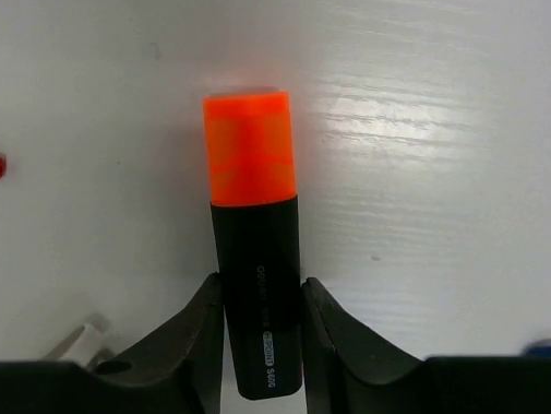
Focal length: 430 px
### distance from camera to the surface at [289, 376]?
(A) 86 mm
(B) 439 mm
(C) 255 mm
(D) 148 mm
D

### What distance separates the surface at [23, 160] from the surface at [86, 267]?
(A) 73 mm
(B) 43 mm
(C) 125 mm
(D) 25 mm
B

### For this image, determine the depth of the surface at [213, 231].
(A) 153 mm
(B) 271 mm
A

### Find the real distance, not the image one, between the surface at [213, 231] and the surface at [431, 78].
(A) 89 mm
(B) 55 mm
A

